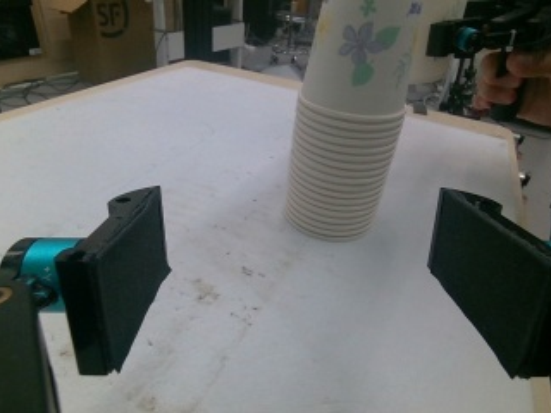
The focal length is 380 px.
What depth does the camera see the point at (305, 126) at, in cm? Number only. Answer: 24.3
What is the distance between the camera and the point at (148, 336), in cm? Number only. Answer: 19.3
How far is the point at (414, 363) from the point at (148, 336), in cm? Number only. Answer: 13.8
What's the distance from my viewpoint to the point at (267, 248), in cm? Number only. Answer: 25.9
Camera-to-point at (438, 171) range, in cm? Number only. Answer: 38.9
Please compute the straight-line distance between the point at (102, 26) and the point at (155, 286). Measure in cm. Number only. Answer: 254.1
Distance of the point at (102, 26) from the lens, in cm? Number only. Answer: 216.9
